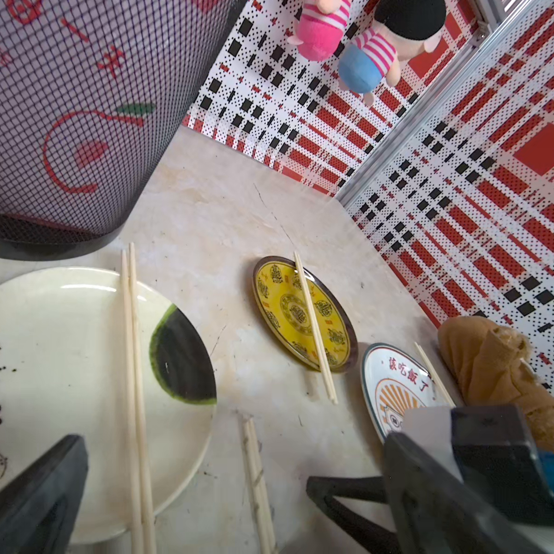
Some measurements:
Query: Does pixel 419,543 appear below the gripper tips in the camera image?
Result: Yes.
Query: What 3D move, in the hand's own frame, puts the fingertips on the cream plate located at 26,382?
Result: It's 11.1 cm left, 3.6 cm down and 6.3 cm forward in the gripper's frame.
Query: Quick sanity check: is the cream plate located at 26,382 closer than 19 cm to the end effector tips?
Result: yes
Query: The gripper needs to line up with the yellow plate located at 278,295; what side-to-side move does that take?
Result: Should be 5.4 cm right.
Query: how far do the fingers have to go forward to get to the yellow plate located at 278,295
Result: 25.4 cm from the fingertips.
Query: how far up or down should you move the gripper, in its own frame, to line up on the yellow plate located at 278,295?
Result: It's 9.8 cm down in the gripper's frame.
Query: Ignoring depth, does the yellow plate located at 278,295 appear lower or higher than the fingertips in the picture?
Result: In the picture, the yellow plate located at 278,295 appears higher than the fingertips.
